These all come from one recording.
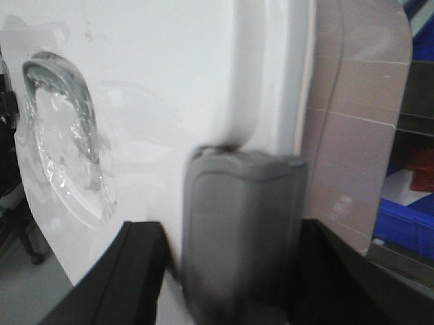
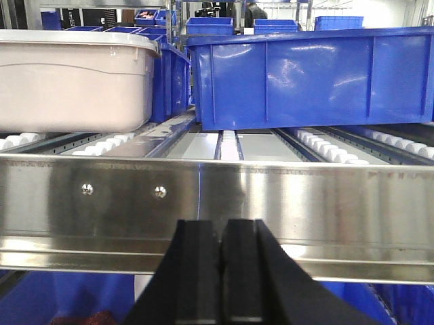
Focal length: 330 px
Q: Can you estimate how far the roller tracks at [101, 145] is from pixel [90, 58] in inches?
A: 5.0
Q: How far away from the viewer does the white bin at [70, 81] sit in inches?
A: 19.6
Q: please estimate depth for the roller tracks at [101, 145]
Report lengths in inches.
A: 18.7
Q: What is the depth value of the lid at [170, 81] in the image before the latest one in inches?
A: 4.1
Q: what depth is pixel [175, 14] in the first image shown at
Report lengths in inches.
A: 3.8
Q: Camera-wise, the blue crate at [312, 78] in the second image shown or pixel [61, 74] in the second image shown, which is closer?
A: pixel [61, 74] in the second image shown
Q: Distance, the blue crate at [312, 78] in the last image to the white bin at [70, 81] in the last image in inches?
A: 16.0
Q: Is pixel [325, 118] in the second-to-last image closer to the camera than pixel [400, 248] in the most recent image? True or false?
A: True.
